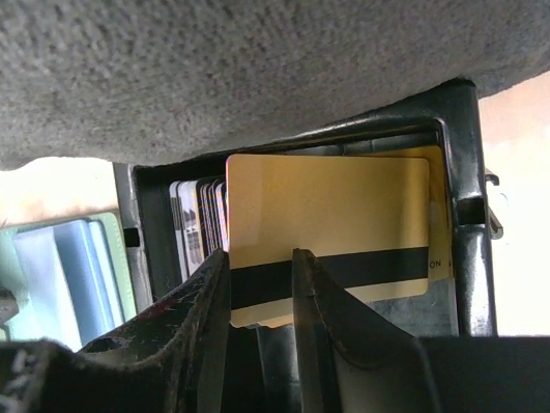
Which is the closer of the two, the spot at (211, 57) or the spot at (415, 280)?

spot at (211, 57)

Judge whether the spot at (256, 171) lies more than 6.6 centimeters away from the camera. Write 1 for yes and 0 for no.

1

Distance of the spot at (445, 50) from the lens? (Unit: centimetres) Number only.

8.6

Which one is more distant from the lens: the spot at (27, 285) or the spot at (415, 98)?

spot at (27, 285)

What is the distance between the camera and the spot at (473, 149)? (Unit: centimetres) Number only.

12.1

What's the 3D distance the spot at (211, 57) to the spot at (415, 98)? (Unit: centimetres) Number only.

7.4

